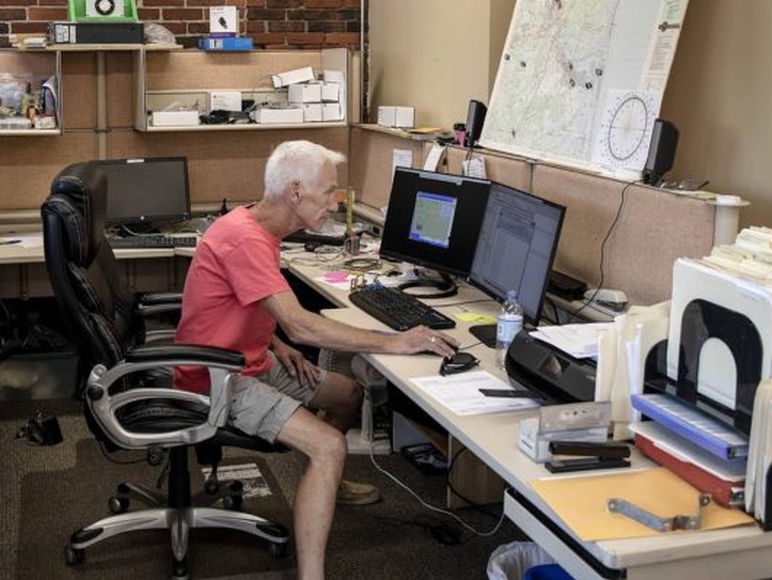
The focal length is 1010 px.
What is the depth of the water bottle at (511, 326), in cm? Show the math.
Edges: (516, 292), (501, 353)
Physical size ≈ 17.1 cm
Size in the image = √((516 − 501)² + (353 − 292)²) = 63 px
Depth = focal length × physical size ÷ size in the image = 1010 × 17.1 ÷ 63 = 274.1 cm
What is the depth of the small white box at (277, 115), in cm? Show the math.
Edges: (251, 115), (303, 115)
Physical size ≈ 26.1 cm
Size in the image = 303 − 251 = 52 px
Depth = focal length × physical size ÷ size in the image = 1010 × 26.1 ÷ 52 = 506.9 cm
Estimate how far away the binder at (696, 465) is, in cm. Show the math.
Edges: (634, 441), (744, 488)
Physical size ≈ 22.6 cm
Size in the image = √((744 − 634)² + (488 − 441)²) = 120 px
Depth = focal length × physical size ÷ size in the image = 1010 × 22.6 ÷ 120 = 190.2 cm
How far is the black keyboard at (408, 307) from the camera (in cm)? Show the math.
Edges: (357, 287), (443, 330)
Physical size ≈ 29.7 cm
Size in the image = √((443 − 357)² + (330 − 287)²) = 96 px
Depth = focal length × physical size ÷ size in the image = 1010 × 29.7 ÷ 96 = 312.5 cm
